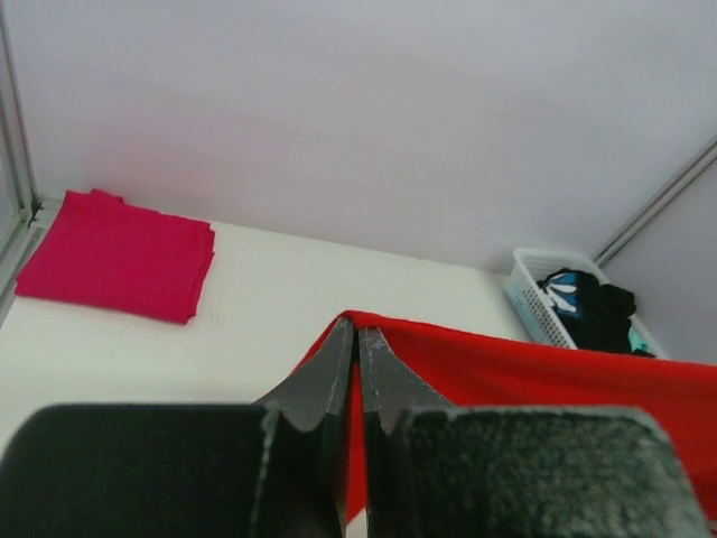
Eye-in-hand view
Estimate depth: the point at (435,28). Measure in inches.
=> 25.1
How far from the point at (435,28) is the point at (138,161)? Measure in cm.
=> 51.7
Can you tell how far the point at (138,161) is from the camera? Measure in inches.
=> 28.6
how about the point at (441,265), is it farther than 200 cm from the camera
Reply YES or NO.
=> NO
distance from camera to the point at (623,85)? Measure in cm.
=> 74.6
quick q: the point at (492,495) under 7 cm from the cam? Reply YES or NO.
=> YES
